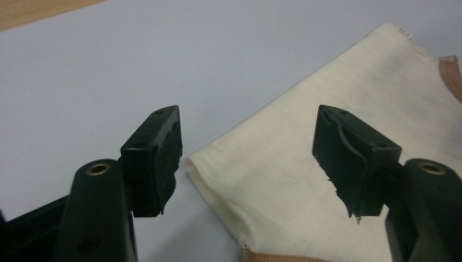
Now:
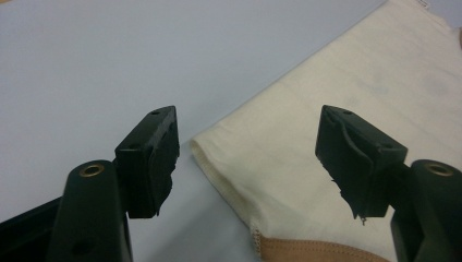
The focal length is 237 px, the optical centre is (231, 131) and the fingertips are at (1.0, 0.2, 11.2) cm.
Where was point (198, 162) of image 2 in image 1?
[193, 179]
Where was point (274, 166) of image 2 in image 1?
[263, 184]
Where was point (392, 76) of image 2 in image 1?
[377, 102]
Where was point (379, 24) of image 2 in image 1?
[365, 52]
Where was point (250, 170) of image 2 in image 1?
[240, 187]
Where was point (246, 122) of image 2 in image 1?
[239, 142]
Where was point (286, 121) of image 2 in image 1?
[275, 142]
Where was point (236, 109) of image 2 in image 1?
[230, 130]
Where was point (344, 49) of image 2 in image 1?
[332, 75]
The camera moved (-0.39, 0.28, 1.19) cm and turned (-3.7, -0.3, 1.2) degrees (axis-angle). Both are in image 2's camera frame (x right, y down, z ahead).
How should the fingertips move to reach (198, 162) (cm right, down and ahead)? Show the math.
Match in image 1: (193, 179)
Lens distortion: small
Corrected for the turn = (193, 179) rotated by (3.7, 0.3, -1.2) degrees = (196, 164)
Shift in x = 196 - 198 = -2 px, too small to triangulate
Depth by eye: about 14.6 cm
Right of the camera = (x - centre x) * depth / focal length = (198 - 231) * 14.6 / 237 = -2.0 cm
Down from the camera = (y - centre y) * depth / focal length = (162 - 131) * 14.6 / 237 = 1.9 cm
From the fingertips = (right, down, depth) - fingertips = (-2.0, 1.9, 14.6) - (1.0, 0.2, 11.2) = (-3.0, 1.7, 3.4) cm
Would closing now pinch that exact spot? no
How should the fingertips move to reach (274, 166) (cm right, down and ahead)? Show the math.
Match in image 1: (263, 184)
Lens distortion: small
Corrected for the turn = (263, 184) rotated by (3.7, 0.3, -1.2) degrees = (265, 167)
Shift in x = 265 - 274 = -9 px, too small to triangulate
Depth by eye: about 15.1 cm
Right of the camera = (x - centre x) * depth / focal length = (274 - 231) * 15.1 / 237 = 2.7 cm
Down from the camera = (y - centre y) * depth / focal length = (166 - 131) * 15.1 / 237 = 2.2 cm
From the fingertips = (right, down, depth) - fingertips = (2.7, 2.2, 15.1) - (1.0, 0.2, 11.2) = (1.7, 2.0, 3.9) cm
Would closing now pinch that exact spot? no
